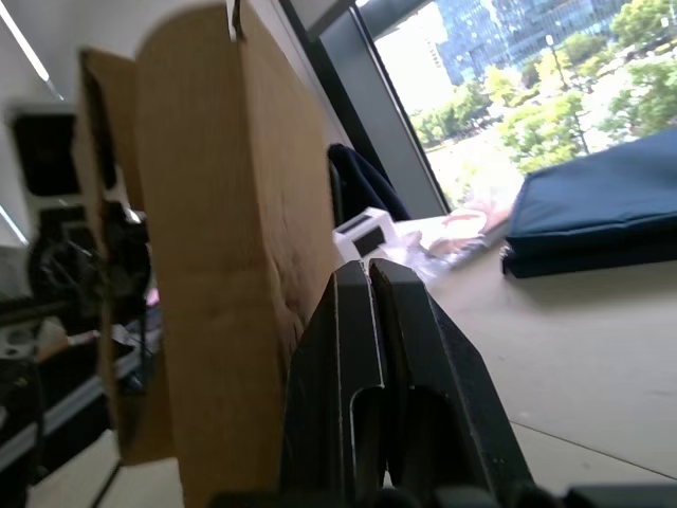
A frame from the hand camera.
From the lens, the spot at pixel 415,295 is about 7.3 cm away.
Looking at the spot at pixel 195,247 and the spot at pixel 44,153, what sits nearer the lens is the spot at pixel 195,247.
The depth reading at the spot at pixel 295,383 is 6.1 cm.
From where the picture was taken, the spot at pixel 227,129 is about 8.1 cm away.
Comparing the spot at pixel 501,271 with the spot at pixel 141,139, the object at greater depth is the spot at pixel 501,271.
